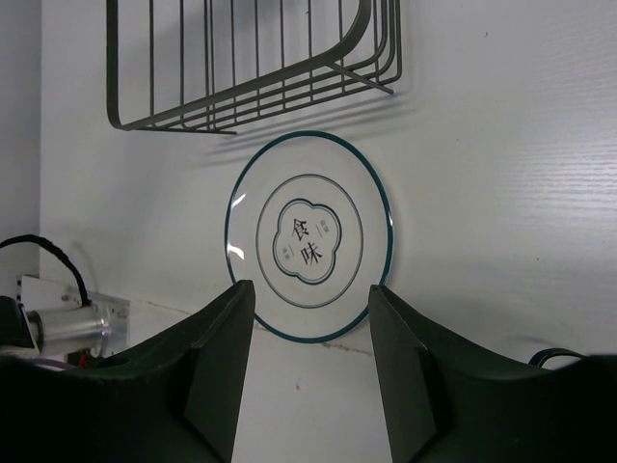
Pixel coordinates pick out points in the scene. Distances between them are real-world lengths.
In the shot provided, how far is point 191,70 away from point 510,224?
1.231ft

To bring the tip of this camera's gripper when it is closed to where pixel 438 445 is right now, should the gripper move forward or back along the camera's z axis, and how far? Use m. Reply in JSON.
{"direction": "back", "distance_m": 0.081}

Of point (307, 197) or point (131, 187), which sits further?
point (131, 187)

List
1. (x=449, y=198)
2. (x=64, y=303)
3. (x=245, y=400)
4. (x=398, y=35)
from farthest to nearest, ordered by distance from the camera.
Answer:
(x=64, y=303) > (x=245, y=400) > (x=398, y=35) > (x=449, y=198)

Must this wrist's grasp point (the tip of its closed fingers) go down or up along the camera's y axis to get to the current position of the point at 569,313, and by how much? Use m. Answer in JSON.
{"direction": "down", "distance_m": 0.024}

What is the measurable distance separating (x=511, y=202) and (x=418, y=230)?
6.4 centimetres

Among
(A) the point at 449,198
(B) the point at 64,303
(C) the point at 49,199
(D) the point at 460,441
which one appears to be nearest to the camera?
(D) the point at 460,441

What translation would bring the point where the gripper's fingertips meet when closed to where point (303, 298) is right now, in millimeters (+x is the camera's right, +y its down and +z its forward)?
(-8, 33, 184)

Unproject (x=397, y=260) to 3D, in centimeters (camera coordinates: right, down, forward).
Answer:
(6.2, 1.9, 28.5)

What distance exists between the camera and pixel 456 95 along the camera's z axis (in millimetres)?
260

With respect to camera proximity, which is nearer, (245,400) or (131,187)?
(245,400)

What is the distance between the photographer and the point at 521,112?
23.7 centimetres

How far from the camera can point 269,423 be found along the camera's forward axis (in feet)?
1.162

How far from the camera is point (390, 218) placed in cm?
28.1

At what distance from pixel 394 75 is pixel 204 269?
10.80 inches

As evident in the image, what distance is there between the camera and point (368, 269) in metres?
0.294

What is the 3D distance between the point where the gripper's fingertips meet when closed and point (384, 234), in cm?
15.0

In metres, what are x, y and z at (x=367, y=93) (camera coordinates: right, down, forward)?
(0.042, -0.114, 0.301)

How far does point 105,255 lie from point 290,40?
1.332 feet

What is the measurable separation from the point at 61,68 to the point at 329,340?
67.5cm

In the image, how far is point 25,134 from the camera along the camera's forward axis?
0.776 m

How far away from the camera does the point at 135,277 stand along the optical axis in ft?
1.649

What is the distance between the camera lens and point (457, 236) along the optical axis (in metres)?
0.260

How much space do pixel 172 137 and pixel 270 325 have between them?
26.1 cm

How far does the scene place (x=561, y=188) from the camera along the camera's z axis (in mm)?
224

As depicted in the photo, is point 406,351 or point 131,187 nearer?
point 406,351

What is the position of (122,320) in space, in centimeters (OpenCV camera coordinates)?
(-26.3, 11.5, 51.3)
